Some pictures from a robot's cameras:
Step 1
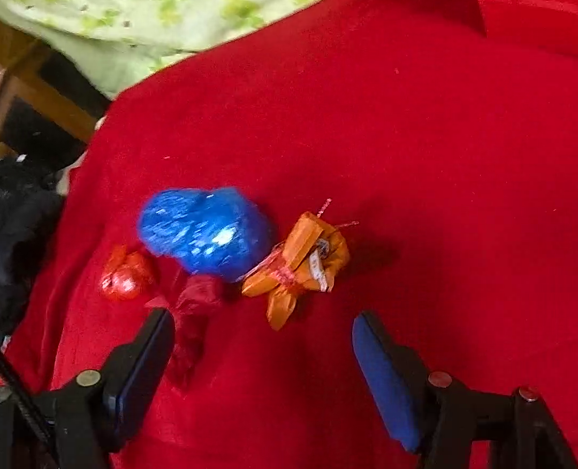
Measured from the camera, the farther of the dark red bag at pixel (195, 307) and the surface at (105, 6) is the surface at (105, 6).
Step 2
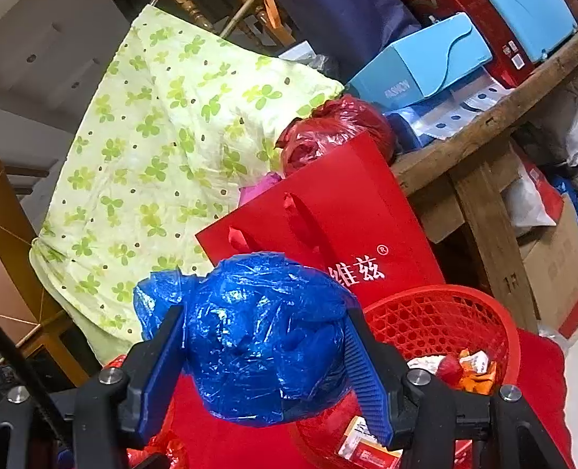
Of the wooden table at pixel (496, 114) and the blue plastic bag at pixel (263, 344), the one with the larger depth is the wooden table.
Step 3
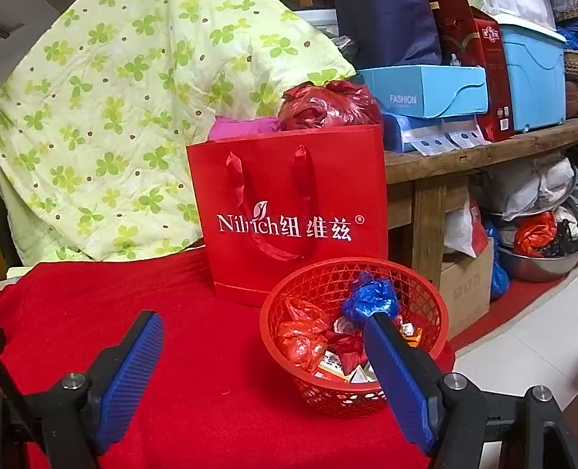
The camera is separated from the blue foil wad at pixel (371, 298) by 44 centimetres.
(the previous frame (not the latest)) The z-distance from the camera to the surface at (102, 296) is 119 centimetres.
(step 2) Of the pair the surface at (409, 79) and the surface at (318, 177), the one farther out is the surface at (409, 79).
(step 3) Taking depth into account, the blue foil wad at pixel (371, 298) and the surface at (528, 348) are 87 centimetres apart.
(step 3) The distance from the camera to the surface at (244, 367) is 51 centimetres.
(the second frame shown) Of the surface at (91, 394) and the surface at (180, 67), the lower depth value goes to the surface at (91, 394).
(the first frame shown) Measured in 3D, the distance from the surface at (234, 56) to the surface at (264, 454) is 56 centimetres.
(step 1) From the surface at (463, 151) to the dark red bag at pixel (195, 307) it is 21 centimetres.
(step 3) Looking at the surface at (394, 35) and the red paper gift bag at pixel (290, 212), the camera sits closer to the red paper gift bag at pixel (290, 212).
